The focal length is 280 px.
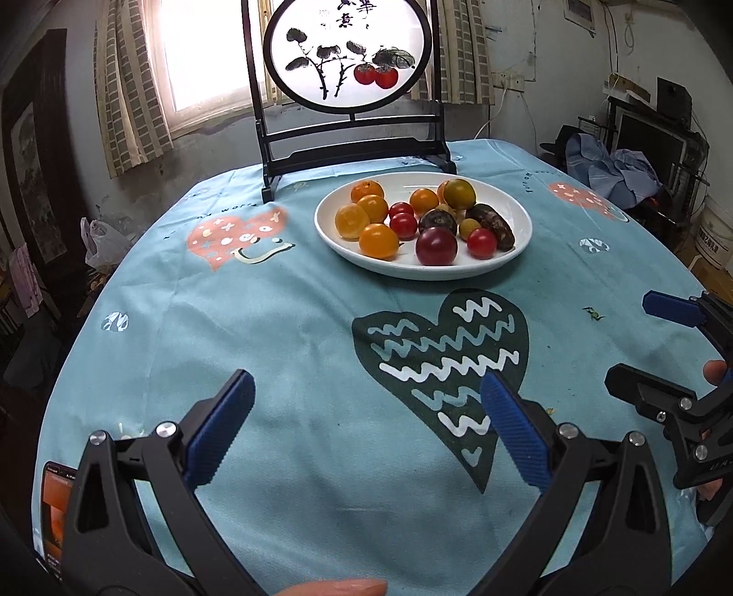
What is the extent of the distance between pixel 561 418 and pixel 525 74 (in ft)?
4.762

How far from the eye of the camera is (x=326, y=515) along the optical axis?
0.120 m

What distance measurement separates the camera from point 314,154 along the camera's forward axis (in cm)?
48.7

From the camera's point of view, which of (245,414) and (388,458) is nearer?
(245,414)

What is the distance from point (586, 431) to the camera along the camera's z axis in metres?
0.132

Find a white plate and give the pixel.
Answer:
[518, 239]

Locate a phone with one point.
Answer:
(57, 514)

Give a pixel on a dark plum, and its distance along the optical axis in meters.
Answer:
(436, 246), 0.244 meters

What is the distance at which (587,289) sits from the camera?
230mm

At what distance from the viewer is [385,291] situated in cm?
25.5

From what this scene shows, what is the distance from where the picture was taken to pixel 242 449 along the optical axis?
0.497 feet

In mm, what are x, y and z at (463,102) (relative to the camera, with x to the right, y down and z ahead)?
(356, -693, 822)

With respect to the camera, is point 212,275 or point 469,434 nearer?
point 469,434

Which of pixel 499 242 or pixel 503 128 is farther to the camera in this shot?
pixel 503 128

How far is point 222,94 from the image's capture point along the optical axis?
82.5cm

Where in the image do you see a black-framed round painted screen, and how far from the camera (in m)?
(351, 51), 0.365 m

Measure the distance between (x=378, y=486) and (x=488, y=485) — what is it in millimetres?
65

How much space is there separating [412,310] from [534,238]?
0.202m

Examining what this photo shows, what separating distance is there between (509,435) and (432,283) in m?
0.186

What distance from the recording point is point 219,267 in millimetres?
300

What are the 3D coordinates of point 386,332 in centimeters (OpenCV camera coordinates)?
(1.6, 3.3, 22.3)
